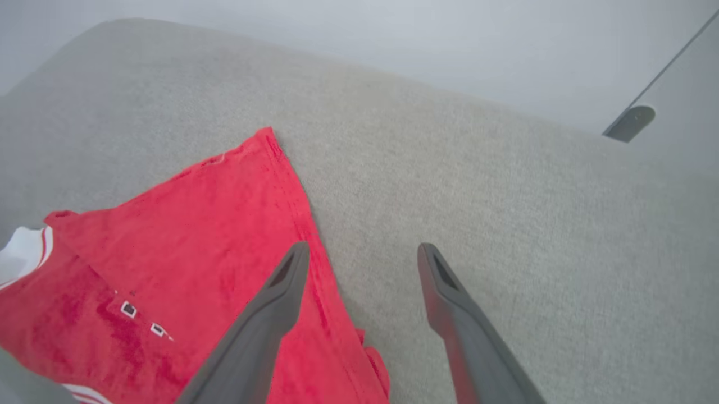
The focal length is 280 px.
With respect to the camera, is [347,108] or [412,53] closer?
[347,108]

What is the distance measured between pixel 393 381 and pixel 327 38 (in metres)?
0.559

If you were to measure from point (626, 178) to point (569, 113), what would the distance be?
0.240 m

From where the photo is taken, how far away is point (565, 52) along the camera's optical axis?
390 mm

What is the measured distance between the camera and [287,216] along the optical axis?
0.839ft

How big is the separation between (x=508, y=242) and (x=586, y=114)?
375 mm

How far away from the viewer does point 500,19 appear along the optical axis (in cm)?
39.1

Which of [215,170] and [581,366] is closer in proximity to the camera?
[581,366]

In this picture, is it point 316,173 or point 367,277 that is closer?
point 367,277

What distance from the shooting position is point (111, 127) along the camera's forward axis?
33.1cm

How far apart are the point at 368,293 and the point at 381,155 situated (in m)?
0.137

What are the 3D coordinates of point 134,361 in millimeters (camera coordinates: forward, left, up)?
(206, 172, -122)

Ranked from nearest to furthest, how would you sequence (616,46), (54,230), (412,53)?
(54,230) → (616,46) → (412,53)

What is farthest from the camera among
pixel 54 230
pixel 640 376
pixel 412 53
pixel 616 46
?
pixel 412 53

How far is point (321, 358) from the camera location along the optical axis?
0.651ft

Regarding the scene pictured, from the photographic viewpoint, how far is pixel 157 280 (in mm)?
232

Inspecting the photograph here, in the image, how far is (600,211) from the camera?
0.256 m

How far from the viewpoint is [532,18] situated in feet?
1.221

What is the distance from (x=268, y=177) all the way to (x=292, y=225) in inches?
2.41

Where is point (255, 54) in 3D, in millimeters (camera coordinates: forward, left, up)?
(388, 145, 208)

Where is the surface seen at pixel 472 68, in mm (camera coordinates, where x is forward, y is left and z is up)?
(469, -193, 228)

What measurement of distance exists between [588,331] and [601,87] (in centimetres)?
38.9

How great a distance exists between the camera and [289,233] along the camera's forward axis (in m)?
0.248
